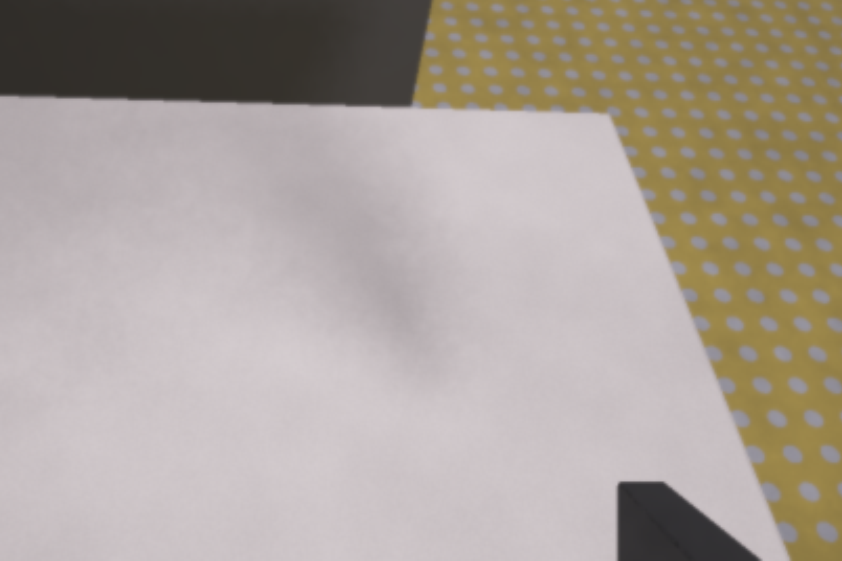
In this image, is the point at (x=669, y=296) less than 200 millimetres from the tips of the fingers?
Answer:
Yes
